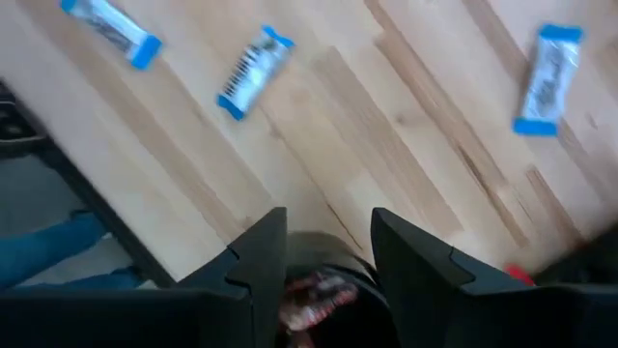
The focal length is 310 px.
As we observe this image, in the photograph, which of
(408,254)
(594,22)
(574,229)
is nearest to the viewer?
(408,254)

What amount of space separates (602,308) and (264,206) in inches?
11.45

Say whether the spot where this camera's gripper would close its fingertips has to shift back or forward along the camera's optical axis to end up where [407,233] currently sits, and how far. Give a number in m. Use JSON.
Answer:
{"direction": "back", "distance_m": 0.026}

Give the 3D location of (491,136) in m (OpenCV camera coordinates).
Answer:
(0.173, -0.033, 0.295)

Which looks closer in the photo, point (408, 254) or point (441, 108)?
point (408, 254)

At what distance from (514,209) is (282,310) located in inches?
9.48

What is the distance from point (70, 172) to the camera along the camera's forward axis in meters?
0.317

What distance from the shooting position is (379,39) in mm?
285

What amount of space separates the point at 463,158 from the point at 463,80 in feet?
0.235

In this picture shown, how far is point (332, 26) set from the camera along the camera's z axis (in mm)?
284

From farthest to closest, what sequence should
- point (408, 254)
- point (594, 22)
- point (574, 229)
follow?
1. point (574, 229)
2. point (594, 22)
3. point (408, 254)

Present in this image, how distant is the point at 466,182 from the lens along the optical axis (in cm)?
30.3

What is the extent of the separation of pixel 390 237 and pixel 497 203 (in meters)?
0.274

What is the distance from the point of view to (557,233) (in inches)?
12.11

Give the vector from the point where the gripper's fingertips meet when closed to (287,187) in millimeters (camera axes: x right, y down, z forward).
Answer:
(-30, -3, 202)

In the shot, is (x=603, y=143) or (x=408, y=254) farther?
(x=603, y=143)

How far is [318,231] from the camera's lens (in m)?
0.318

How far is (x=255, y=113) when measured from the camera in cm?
30.1

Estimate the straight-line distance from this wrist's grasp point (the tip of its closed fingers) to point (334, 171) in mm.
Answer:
199

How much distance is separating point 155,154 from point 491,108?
32.4 cm

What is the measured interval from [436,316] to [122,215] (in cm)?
33.9

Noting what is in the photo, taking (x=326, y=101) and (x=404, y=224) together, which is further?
(x=326, y=101)

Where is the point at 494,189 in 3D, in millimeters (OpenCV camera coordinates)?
(182, 18, 303)

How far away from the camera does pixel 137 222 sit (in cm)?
32.4

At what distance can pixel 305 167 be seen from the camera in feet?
1.009

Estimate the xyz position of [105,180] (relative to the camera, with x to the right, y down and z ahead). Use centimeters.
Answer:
(-20.5, 0.9, 31.8)

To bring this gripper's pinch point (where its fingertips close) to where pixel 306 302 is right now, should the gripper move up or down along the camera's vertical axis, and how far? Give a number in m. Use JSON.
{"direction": "down", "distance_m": 0.087}
